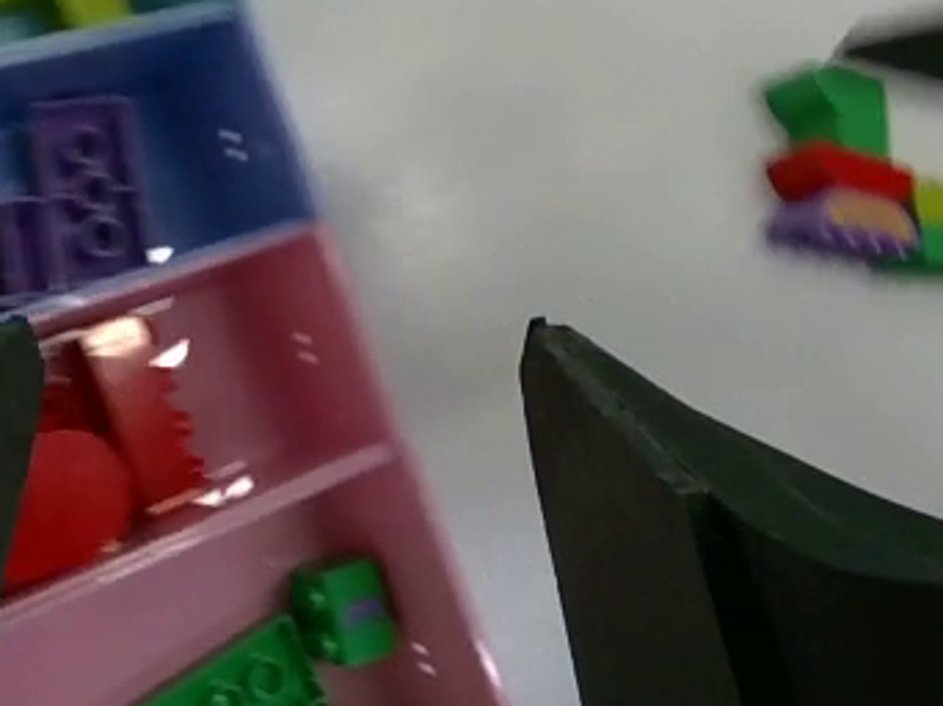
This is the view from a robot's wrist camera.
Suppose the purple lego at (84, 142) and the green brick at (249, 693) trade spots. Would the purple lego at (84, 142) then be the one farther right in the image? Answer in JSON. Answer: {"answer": "yes"}
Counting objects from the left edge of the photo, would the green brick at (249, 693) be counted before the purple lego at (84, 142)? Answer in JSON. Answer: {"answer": "no"}
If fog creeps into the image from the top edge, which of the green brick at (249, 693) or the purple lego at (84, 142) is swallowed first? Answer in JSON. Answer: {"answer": "the purple lego"}
